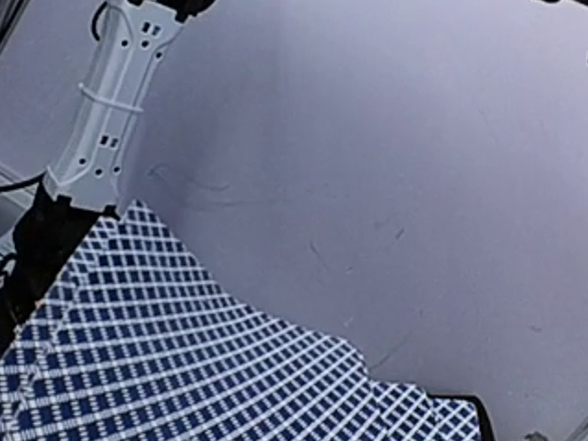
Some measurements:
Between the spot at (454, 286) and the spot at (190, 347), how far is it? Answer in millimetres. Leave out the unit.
743
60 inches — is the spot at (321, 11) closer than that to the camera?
Yes
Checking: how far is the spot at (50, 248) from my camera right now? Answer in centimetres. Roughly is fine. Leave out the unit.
55
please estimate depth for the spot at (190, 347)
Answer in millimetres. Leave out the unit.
109
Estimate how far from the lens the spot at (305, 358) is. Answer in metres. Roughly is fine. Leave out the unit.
0.12
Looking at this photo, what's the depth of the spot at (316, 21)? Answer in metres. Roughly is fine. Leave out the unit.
0.71
